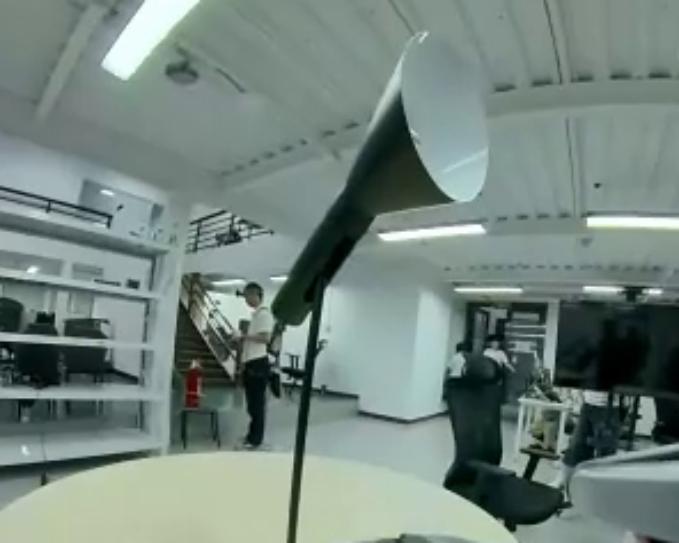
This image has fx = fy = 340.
depth of the surface at [244, 257]: 660cm
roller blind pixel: Roller blind not found
distance camera to the shade: 29cm
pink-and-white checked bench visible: False
